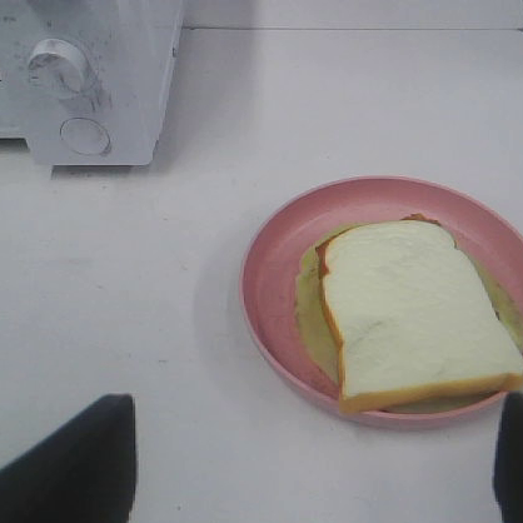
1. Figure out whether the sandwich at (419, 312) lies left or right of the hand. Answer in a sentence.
The answer is right.
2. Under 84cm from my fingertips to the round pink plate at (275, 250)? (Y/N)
Y
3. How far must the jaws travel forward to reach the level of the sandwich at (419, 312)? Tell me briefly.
24.4cm ahead.
